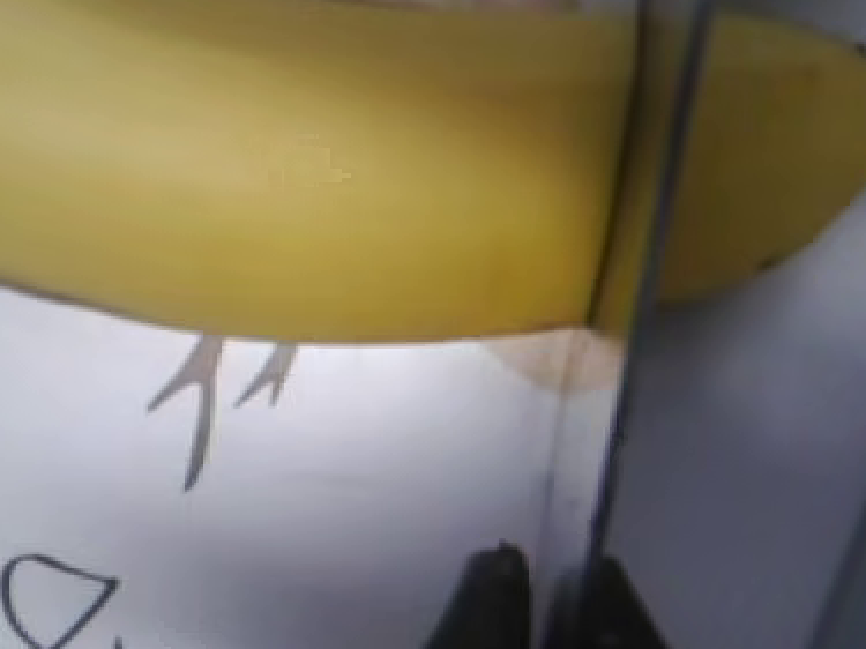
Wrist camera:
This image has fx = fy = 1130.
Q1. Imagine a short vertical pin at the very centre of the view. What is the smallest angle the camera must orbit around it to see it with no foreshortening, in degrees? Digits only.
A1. 78

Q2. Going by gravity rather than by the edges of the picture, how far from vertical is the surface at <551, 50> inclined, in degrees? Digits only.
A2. 46

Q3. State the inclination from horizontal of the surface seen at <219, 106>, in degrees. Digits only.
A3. 16

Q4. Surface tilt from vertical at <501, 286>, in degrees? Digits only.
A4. 61

